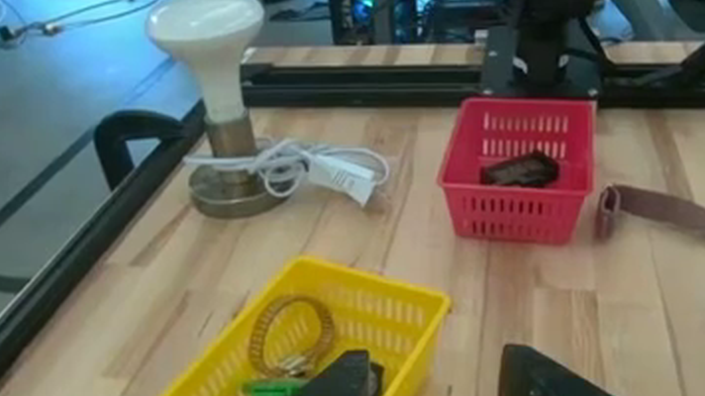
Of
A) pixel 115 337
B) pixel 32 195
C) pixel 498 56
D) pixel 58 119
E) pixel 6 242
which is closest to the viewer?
pixel 115 337

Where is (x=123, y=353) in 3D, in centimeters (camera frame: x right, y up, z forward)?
(-16.1, -11.0, 45.0)

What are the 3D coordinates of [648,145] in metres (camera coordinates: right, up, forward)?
(0.282, 0.050, 0.605)

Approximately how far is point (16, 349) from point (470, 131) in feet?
1.331

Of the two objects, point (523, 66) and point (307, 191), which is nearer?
point (307, 191)

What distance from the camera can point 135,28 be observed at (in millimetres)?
3958

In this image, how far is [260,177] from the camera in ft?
1.909

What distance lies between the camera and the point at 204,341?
17.74 inches

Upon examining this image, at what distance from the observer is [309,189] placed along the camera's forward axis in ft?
1.994

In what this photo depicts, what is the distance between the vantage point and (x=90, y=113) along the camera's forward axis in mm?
3010

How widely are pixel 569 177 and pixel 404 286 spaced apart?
0.775ft

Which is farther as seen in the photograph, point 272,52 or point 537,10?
point 272,52

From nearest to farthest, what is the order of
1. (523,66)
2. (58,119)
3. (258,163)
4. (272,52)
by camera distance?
(258,163)
(523,66)
(272,52)
(58,119)

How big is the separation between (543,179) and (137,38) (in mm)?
3648

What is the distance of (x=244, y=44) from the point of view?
0.521 metres

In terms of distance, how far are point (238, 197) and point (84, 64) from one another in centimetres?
334.5

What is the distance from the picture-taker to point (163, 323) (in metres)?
0.470

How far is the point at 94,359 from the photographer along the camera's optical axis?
448mm

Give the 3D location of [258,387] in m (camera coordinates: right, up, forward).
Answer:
(-0.053, -0.107, 0.357)

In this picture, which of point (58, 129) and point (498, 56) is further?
point (58, 129)

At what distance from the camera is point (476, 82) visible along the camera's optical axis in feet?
2.365

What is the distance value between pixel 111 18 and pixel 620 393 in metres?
4.356

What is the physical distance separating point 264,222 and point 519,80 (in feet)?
1.016
